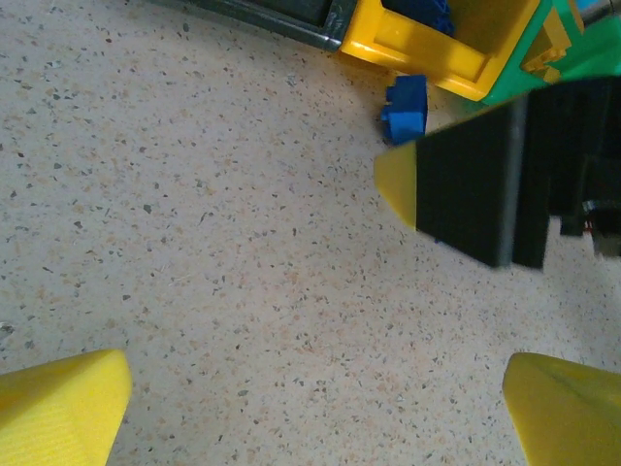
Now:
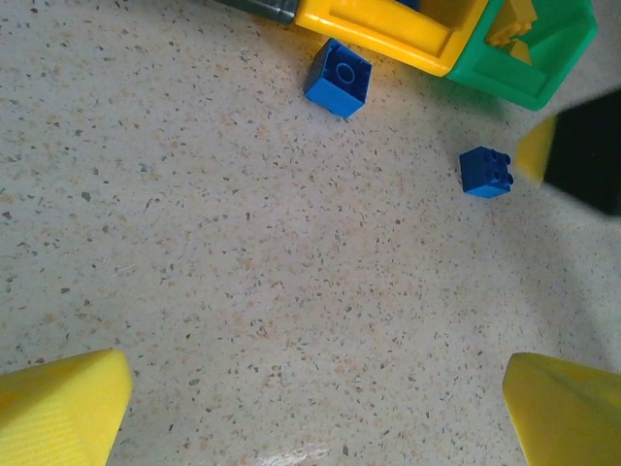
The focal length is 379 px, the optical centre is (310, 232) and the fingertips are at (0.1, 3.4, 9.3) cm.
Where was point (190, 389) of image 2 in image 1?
[239, 400]
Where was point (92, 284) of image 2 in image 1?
[151, 293]
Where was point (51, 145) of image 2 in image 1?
[118, 160]
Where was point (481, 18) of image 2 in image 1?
[517, 46]
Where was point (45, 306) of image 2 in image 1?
[108, 311]
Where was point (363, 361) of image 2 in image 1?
[405, 380]
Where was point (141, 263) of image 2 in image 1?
[195, 274]
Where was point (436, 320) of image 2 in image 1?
[476, 342]
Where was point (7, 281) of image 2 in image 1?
[75, 286]
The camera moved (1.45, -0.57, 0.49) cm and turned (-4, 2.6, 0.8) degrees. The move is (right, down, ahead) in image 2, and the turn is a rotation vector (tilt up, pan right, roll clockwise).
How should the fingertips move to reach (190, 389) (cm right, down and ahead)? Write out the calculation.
Same point in image 1: (239, 400)
Lens distortion: small
Without the rotation = (239, 400) rotated by (4, -2.6, -0.8) degrees = (225, 372)
Parallax in x = 225 - 190 = 35 px
Pixels from centre = 225 - 310 = -85 px
Depth = (focal length * move right - pixels from centre * move ahead) / parallax = (379 * 1.45 - (-85) * 0.49) / 35 = (549.55 - (-41.65)) / 35 = 591.2 / 35 = 16.9 cm
Right of the camera = (x - centre x) * depth / focal length = (190 - 310) * 16.9 / 379 = -5.4 cm
Down from the camera = (y - centre y) * depth / focal length = (389 - 232) * 16.9 / 379 = 7.0 cm
From the fingertips = (right, down, depth) - fingertips = (-5.4, 7.0, 16.9) - (0.1, 3.4, 9.3) = (-5.5, 3.6, 7.6) cm
Would closing now pinch that exact spot? no
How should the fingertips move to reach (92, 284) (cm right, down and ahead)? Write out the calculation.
Same point in image 1: (151, 293)
Lens distortion: small
Without the rotation = (151, 293) rotated by (4, -2.6, -0.8) degrees = (133, 269)
Parallax in x = 133 - 92 = 41 px
Pixels from centre = 133 - 310 = -177 px
Depth = (focal length * move right - pixels from centre * move ahead) / parallax = (379 * 1.45 - (-177) * 0.49) / 41 = (549.55 - (-86.73)) / 41 = 636.28 / 41 = 15.5 cm
Right of the camera = (x - centre x) * depth / focal length = (92 - 310) * 15.5 / 379 = -8.9 cm
Down from the camera = (y - centre y) * depth / focal length = (284 - 232) * 15.5 / 379 = 2.1 cm
From the fingertips = (right, down, depth) - fingertips = (-8.9, 2.1, 15.5) - (0.1, 3.4, 9.3) = (-9.0, -1.3, 6.2) cm
Would closing now pinch that exact spot? no
